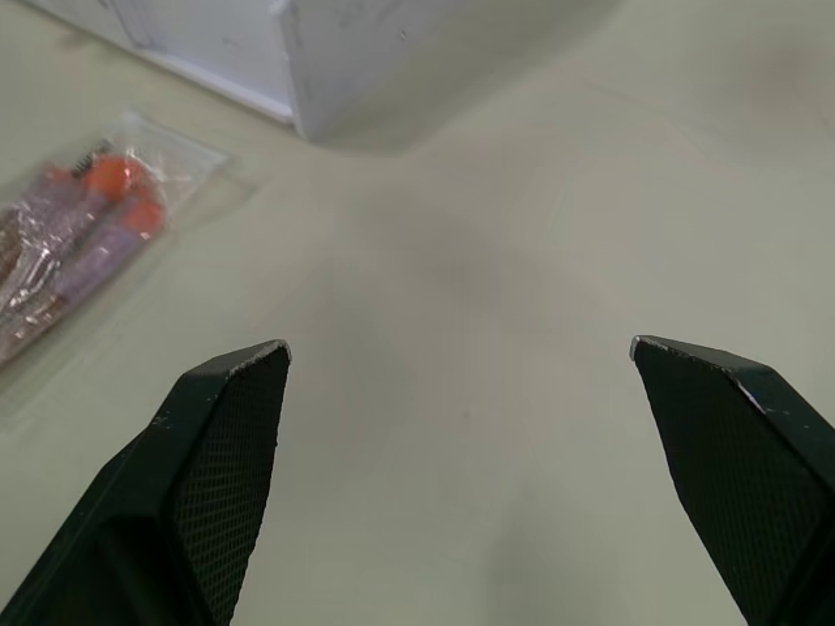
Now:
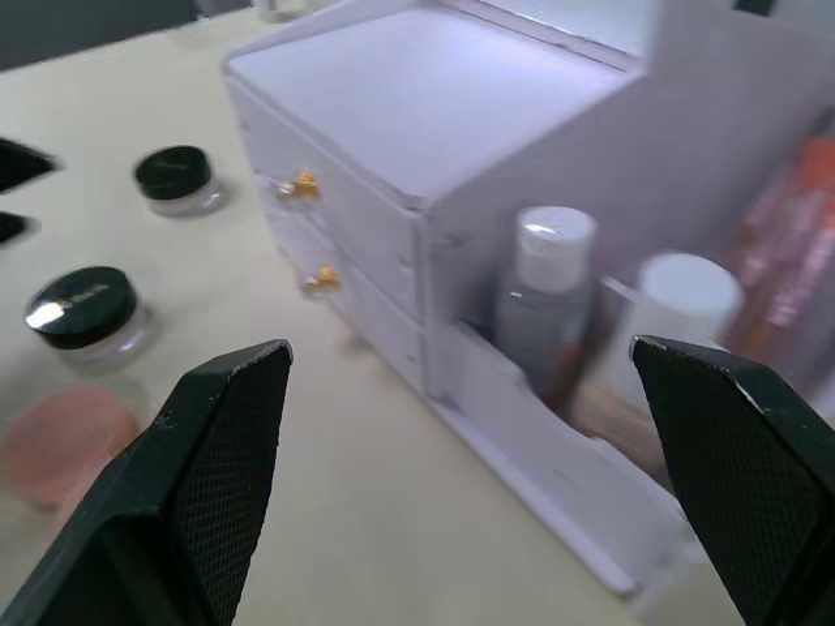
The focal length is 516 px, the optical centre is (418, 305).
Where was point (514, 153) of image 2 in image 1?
out of view
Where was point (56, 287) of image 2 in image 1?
out of view
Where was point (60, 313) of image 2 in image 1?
out of view
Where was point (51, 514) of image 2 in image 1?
out of view
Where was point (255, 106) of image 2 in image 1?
out of view
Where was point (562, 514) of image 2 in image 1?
[249, 88]
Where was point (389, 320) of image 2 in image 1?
out of view
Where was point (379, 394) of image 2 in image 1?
[103, 65]
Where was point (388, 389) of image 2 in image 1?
[111, 61]
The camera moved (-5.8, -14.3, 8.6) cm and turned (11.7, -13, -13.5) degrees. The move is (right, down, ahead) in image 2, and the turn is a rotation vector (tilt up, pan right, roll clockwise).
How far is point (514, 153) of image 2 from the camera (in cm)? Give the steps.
Match in image 1: out of view, so can't triangulate
Depth ≈ 16.6 cm
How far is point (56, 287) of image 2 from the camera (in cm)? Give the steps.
Match in image 1: out of view, so can't triangulate
Depth ≈ 27.8 cm
